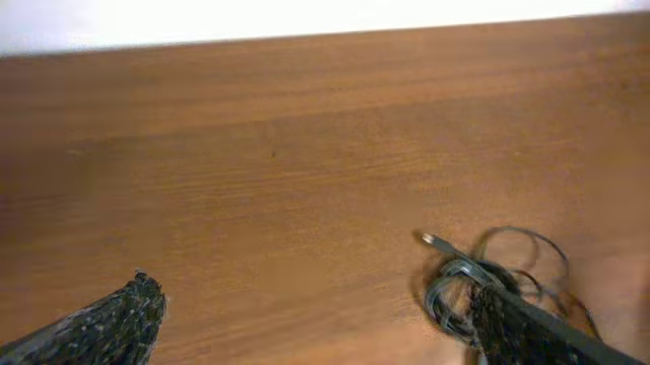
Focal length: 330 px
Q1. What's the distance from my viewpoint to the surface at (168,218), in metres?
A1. The surface at (168,218) sits about 0.374 m away.

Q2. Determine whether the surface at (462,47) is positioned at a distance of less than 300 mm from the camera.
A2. no

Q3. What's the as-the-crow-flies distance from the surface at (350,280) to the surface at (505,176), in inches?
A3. It comes to 10.1 in.

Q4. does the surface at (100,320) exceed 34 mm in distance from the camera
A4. yes

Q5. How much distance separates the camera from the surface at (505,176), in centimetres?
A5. The surface at (505,176) sits about 44.3 cm away.

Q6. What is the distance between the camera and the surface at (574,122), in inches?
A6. The depth is 19.5 in.

